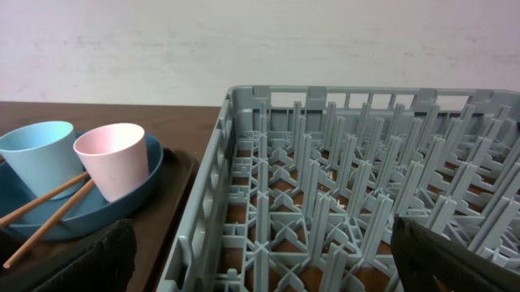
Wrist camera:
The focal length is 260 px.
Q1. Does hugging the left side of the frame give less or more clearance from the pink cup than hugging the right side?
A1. less

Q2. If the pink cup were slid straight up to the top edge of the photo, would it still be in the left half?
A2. yes

